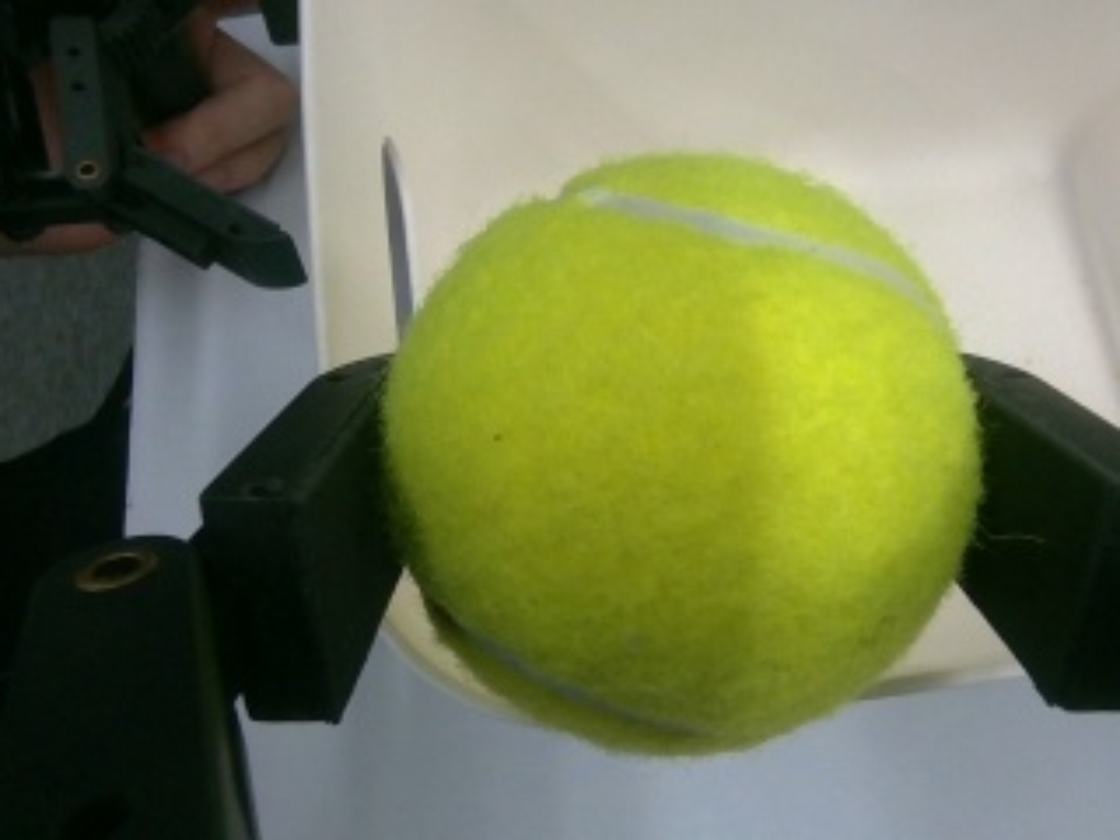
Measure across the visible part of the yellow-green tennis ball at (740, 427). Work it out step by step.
Real size: about 6.3 cm
Edge pixels: (413, 573), (950, 334)
Size in pixels = sqrt((950 - 413)^2 + (573 - 334)^2) = 588 px
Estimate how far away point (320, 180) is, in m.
0.129
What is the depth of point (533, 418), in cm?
7.0
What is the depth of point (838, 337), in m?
0.072
